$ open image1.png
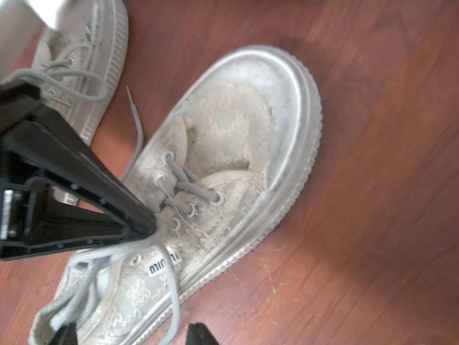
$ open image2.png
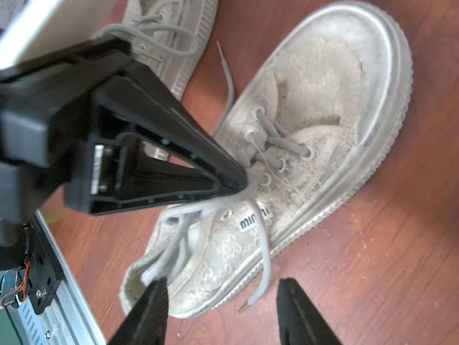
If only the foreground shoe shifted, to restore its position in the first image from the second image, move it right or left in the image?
left
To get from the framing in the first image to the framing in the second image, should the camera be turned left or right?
left
